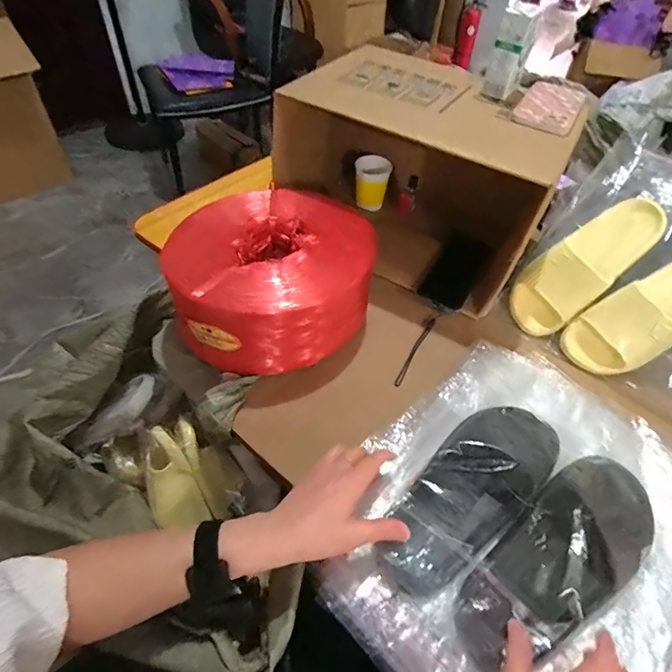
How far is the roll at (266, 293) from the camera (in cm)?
62.0
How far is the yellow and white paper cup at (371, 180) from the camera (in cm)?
84.7
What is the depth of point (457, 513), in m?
0.434
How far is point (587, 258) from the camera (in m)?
0.627
